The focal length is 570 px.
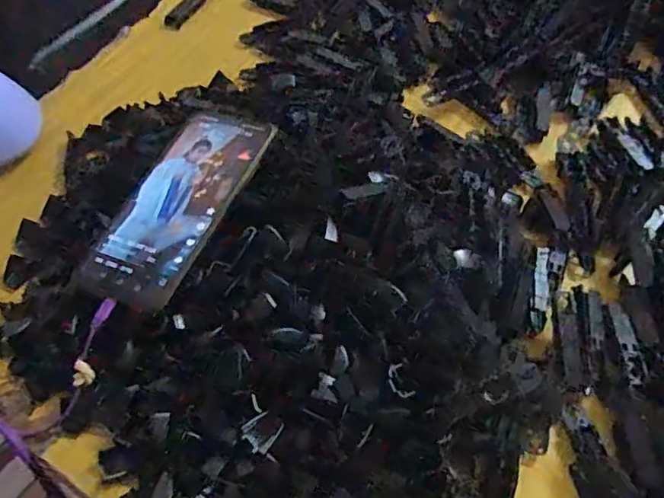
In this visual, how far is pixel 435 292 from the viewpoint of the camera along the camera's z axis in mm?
352

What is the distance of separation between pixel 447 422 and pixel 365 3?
0.41m

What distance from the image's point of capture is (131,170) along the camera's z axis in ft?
1.43

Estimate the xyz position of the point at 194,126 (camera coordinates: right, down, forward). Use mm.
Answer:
(-106, -94, 437)

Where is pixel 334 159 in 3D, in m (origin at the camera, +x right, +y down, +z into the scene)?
(0.002, -0.064, 0.407)

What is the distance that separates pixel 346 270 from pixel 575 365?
0.496 ft

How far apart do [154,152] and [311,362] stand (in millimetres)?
215

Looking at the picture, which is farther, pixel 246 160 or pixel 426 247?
pixel 246 160

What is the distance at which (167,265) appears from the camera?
14.43 inches

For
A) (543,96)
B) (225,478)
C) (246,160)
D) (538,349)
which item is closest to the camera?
(225,478)

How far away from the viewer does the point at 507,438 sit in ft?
1.05

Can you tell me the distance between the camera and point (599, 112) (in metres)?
0.47

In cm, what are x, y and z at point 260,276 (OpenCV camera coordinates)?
(-4.5, 1.7, 36.1)

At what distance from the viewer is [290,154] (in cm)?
40.9

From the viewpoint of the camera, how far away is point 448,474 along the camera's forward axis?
1.025 feet

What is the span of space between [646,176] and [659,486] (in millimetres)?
223

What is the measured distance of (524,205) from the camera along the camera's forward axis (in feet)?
1.35

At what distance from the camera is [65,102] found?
19.86 inches

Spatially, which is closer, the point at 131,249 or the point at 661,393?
the point at 661,393

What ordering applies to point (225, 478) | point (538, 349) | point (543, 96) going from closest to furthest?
point (225, 478) → point (538, 349) → point (543, 96)

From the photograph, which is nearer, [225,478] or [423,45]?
[225,478]

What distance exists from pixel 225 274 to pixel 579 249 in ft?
0.79

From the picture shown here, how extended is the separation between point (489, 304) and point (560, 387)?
0.211 feet
